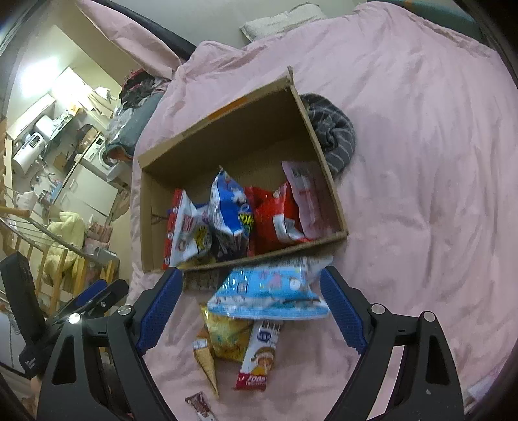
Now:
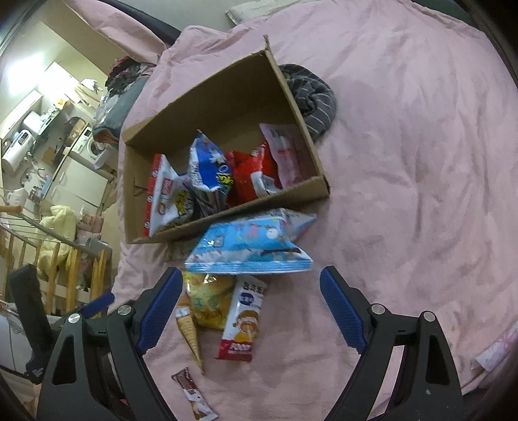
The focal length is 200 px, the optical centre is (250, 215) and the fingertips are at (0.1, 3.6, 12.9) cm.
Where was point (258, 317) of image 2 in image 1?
[274, 352]
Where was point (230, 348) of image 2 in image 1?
[248, 381]
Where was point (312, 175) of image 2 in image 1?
[335, 225]
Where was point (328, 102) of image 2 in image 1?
[348, 138]
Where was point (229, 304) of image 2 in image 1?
[248, 341]
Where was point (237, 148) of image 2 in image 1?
[256, 183]
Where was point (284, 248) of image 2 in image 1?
[305, 298]
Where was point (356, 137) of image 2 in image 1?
[375, 176]
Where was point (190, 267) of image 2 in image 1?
[213, 308]
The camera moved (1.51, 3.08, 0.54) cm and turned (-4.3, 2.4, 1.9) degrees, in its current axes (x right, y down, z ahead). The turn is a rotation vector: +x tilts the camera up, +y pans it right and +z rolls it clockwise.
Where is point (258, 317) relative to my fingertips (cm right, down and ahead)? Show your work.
Match in image 1: (274, 352)
Lens distortion: too large to triangulate
Depth ≈ 19.3 cm
Right of the camera ≈ 0.8 cm
Down from the camera ≈ 10.8 cm
From the fingertips = (right, down, depth) - fingertips = (0.8, 10.8, 19.3) - (0.1, 3.6, 12.9) = (0.7, 7.2, 6.4) cm
If I closed now, would that point be between the fingertips? no
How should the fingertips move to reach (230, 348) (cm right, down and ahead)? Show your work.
Match in image 1: (248, 381)
Lens distortion: too large to triangulate
Depth ≈ 16.4 cm
Right of the camera ≈ -1.9 cm
Down from the camera ≈ 13.1 cm
From the fingertips = (right, down, depth) - fingertips = (-1.9, 13.1, 16.4) - (0.1, 3.6, 12.9) = (-2.0, 9.5, 3.5) cm
If I closed now, would that point be between the fingertips? no
